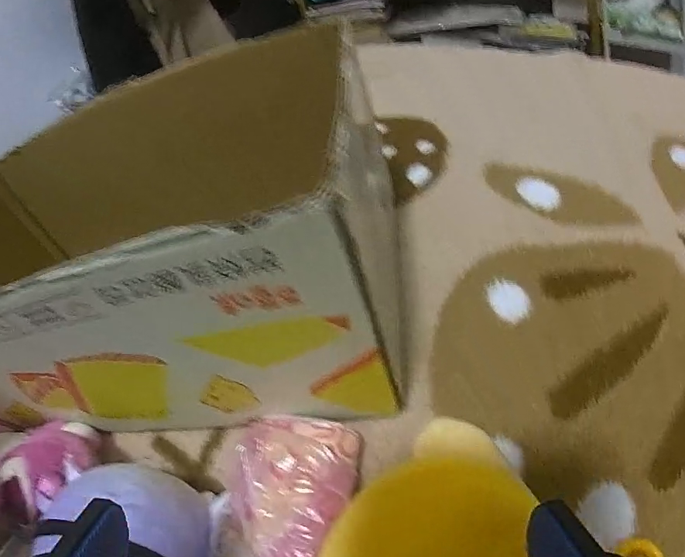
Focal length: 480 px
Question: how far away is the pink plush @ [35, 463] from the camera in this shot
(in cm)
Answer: 15.9 centimeters from the camera.

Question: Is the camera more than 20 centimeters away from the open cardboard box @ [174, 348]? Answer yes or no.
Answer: no

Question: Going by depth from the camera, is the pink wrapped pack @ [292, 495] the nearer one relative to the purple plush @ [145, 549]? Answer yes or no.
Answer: no

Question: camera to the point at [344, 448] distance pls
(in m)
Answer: Around 0.165 meters.

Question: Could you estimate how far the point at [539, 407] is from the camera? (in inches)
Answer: Maybe 6.7 inches.

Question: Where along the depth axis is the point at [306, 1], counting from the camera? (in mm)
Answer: Depth: 1019 millimeters.

